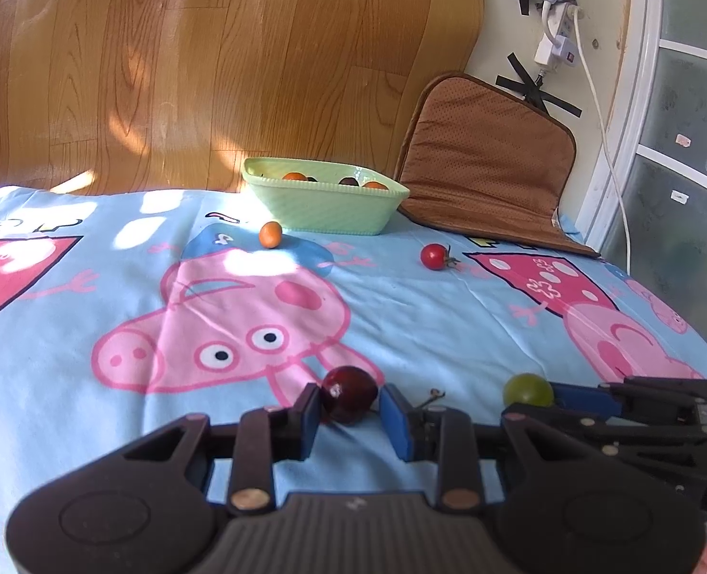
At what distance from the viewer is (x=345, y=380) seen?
0.495ft

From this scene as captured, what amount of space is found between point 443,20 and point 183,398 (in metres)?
0.550

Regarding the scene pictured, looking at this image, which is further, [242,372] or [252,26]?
[252,26]

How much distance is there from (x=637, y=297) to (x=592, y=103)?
44.3 centimetres

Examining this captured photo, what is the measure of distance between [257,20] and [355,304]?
0.403 m

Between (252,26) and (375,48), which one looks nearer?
(252,26)

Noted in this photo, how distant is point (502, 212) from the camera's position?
59.5cm

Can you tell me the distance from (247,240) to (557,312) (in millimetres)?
296

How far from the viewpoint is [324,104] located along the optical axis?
0.463 meters

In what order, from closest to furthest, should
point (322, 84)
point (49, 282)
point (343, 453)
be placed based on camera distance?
point (343, 453)
point (49, 282)
point (322, 84)

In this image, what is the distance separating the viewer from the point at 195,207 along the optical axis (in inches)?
14.19

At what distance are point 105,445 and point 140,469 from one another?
0.089 m

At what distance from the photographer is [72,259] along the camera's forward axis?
0.756 ft

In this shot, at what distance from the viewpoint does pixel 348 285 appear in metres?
0.270

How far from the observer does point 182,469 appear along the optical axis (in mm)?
62

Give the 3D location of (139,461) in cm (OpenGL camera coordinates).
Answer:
(-4.7, -3.7, -6.1)

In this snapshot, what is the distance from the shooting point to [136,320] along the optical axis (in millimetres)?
189

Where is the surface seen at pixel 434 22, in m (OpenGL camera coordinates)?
(0.114, 0.385, -0.401)

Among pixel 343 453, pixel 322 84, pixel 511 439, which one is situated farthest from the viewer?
pixel 322 84

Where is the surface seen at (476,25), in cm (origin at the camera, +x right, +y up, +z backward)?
(18.2, 39.9, -40.9)

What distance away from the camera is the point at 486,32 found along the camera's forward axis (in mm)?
448

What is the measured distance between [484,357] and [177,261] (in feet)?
0.772

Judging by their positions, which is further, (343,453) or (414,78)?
(414,78)
